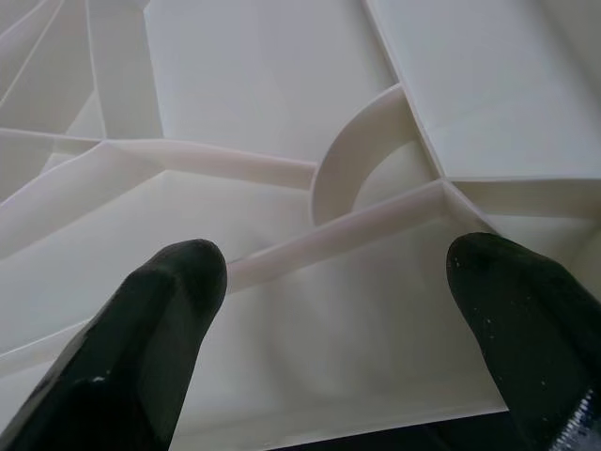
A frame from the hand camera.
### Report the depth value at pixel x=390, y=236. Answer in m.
Seen from the camera, pixel x=390, y=236 lies at a depth of 0.123m.

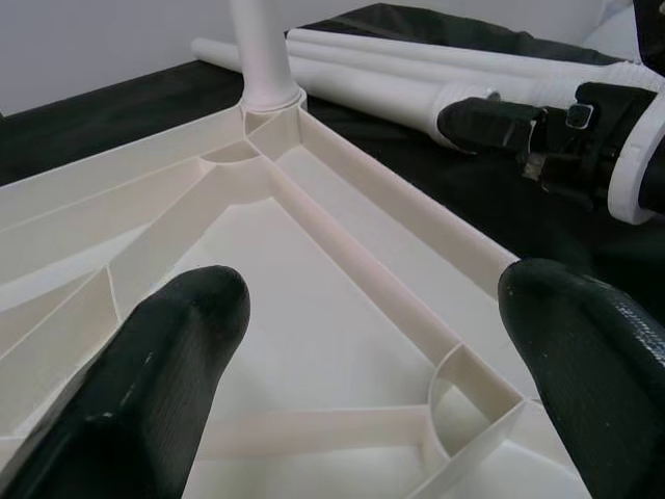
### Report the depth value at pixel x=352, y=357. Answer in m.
Seen from the camera, pixel x=352, y=357 lies at a depth of 0.208m.

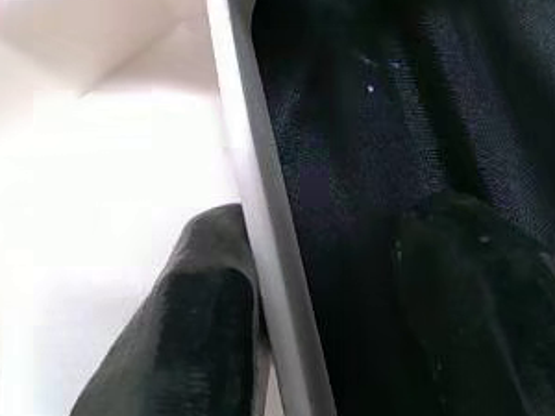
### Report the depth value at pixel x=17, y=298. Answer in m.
Seen from the camera, pixel x=17, y=298 lies at a depth of 0.152m.

